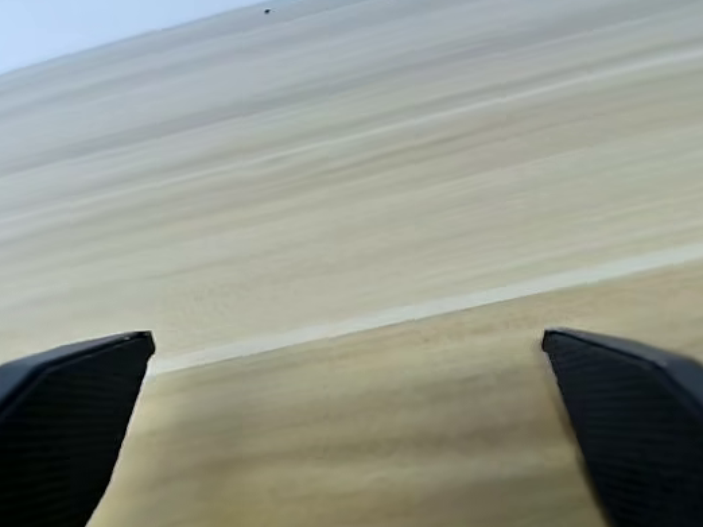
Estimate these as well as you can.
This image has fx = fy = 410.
Based on this photo, what's the distance between the spot at pixel column 248, row 34 and the spot at pixel column 82, row 489?
A: 23.3 centimetres B: 43.8 centimetres C: 82.6 centimetres
B
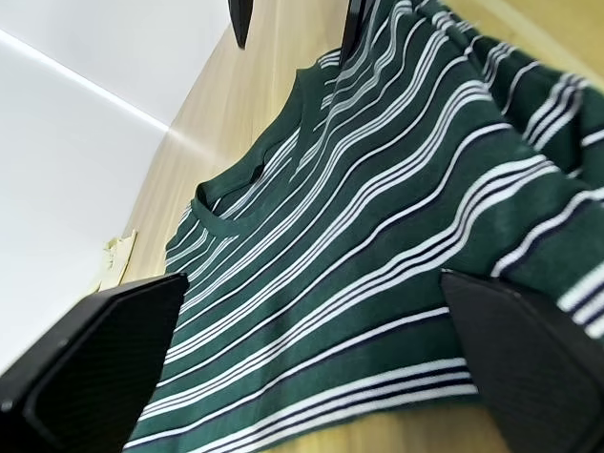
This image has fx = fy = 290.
Based on this photo, what's the distance between the spot at pixel column 592, row 380 and the spot at pixel column 72, row 21?
A: 27.8 centimetres B: 53.7 centimetres C: 103.6 centimetres
C
